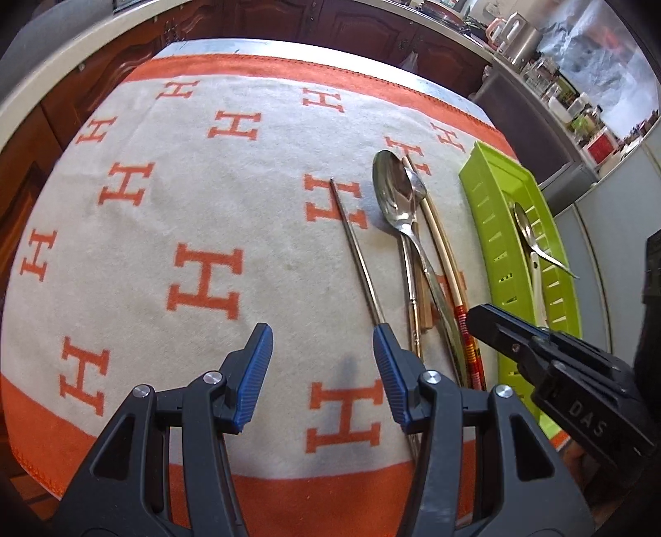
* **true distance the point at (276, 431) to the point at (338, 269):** 110 millimetres
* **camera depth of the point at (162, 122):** 186 millimetres
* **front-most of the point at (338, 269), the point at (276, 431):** the point at (276, 431)
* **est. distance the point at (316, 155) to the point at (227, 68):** 205 millimetres
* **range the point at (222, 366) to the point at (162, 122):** 235 millimetres
